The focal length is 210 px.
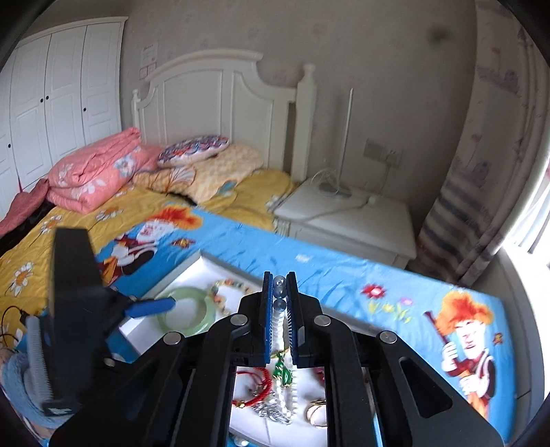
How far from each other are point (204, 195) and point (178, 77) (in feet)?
3.054

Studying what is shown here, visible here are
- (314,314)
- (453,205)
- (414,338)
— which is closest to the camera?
(314,314)

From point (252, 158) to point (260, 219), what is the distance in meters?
0.415

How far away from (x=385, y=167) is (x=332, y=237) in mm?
471

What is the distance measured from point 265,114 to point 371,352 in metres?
1.074

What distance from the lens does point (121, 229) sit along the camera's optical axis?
0.615m

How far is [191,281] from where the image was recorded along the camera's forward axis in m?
0.284

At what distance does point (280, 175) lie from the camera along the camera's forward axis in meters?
1.007

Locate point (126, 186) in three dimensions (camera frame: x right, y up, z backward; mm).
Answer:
(-811, 221, -918)

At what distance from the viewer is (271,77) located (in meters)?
0.855

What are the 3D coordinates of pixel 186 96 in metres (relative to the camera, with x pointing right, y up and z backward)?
(-0.566, 0.825, -1.062)

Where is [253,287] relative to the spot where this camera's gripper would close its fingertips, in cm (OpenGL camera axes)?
(-3.2, -4.4, -14.5)

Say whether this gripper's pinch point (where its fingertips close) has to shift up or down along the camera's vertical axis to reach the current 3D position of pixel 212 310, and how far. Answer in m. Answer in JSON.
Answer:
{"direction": "down", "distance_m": 0.063}

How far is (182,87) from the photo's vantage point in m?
1.036

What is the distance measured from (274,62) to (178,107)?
0.717 meters

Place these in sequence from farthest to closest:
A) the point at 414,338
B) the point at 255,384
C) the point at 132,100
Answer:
the point at 132,100, the point at 414,338, the point at 255,384

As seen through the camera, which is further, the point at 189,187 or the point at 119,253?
the point at 189,187

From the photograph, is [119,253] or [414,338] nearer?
[414,338]

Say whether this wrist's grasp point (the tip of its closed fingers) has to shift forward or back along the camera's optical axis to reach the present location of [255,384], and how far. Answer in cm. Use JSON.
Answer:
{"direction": "forward", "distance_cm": 4.7}

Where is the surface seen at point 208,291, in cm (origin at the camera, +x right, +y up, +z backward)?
(-9.5, -8.8, -27.3)

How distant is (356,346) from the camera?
0.062m

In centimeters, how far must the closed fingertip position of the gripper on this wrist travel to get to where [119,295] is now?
17.1

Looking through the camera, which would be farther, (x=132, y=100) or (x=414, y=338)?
(x=132, y=100)

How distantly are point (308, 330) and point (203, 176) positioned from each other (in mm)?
831

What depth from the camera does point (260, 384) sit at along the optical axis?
0.172 m

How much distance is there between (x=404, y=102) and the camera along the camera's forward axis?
66.8 centimetres

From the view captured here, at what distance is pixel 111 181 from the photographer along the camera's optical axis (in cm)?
78.7
